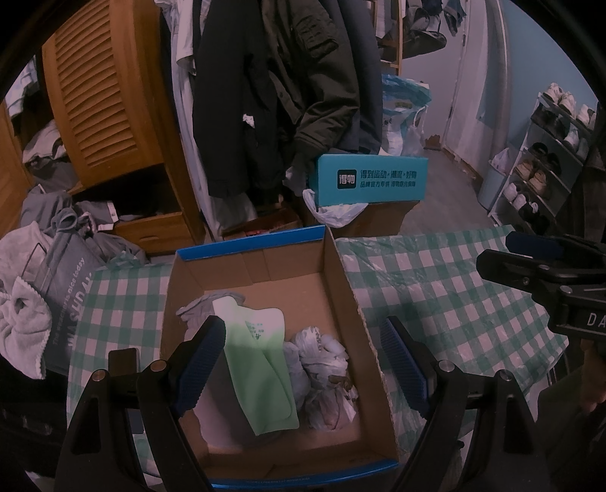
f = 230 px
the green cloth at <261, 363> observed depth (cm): 24.8
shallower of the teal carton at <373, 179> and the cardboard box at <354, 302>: cardboard box
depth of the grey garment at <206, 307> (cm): 25.3
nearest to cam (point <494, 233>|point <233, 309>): point <233, 309>
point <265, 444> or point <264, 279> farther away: point <264, 279>
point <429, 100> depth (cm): 44.1
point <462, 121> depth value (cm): 127.4
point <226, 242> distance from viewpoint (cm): 30.7
